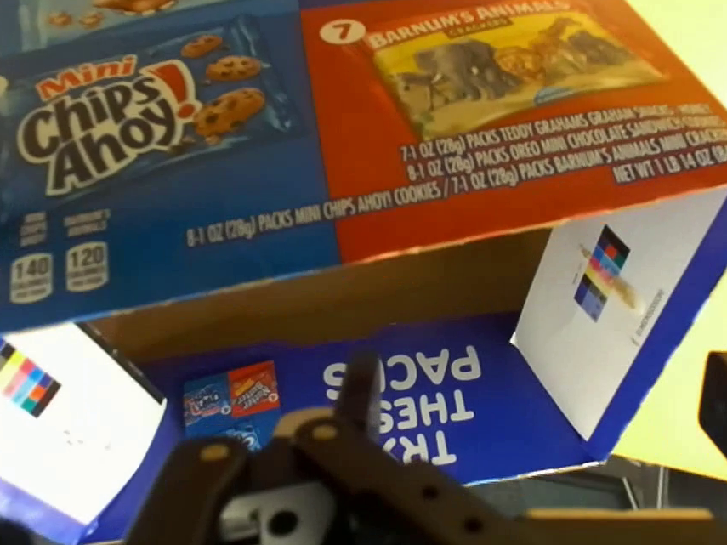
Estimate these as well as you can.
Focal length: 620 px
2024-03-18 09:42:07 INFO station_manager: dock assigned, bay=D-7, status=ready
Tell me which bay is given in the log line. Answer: The bay given in the log line is D-7.
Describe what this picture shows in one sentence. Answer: A dark gripper is in front of an open, blue and red cardboard snack box printed with Mini Chips Ahoy! and Barnum's Animals packets, with a yellow surface visible to the right.
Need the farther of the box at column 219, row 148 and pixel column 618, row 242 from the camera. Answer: Comparing how far the box at column 219, row 148 and pixel column 618, row 242 are from the camera, the farther is pixel column 618, row 242.
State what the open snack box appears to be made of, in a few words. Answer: Printed cardboard
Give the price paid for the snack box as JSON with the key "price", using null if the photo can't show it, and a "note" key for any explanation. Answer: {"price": null, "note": "The price paid can't be told from the photo."}
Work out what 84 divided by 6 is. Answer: 84 divided by 6 is 14.
